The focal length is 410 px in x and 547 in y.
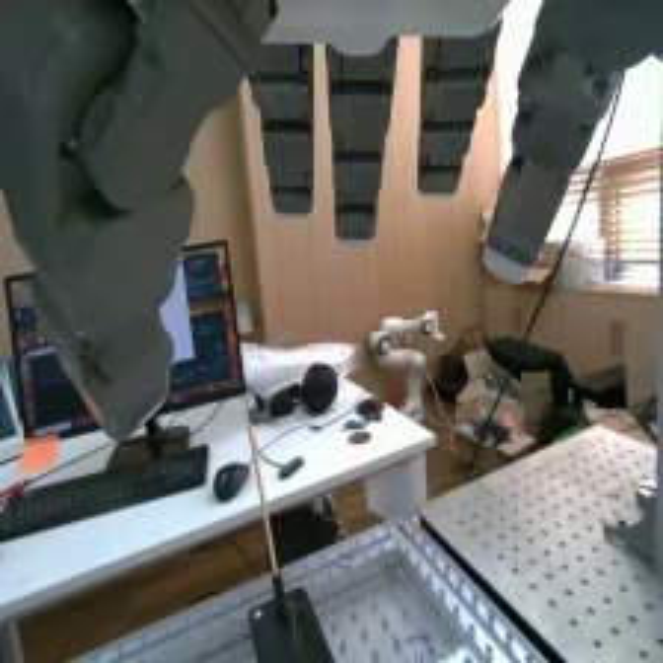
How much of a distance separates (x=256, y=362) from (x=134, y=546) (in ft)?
1.696

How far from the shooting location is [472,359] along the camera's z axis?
8.612 ft

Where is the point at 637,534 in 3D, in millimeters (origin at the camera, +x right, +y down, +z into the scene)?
(351, 179, 467)

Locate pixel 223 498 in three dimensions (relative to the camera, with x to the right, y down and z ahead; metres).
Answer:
(-0.227, 0.257, 0.818)

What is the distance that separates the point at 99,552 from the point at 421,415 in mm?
2465

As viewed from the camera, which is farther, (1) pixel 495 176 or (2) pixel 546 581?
(1) pixel 495 176

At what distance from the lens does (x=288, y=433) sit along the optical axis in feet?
3.497

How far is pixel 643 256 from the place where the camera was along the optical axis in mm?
2418

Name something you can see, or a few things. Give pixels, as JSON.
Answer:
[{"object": "stick", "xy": [264, 510]}]

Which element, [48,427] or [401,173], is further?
[401,173]

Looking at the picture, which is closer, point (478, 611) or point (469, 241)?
point (478, 611)

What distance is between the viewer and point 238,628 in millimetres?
453

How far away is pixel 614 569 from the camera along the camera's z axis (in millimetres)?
450

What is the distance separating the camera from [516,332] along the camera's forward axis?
10.126 ft

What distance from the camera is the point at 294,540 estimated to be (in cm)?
124.5

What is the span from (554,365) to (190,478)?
233.9 cm

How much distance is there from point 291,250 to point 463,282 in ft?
4.771

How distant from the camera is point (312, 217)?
108.25 inches
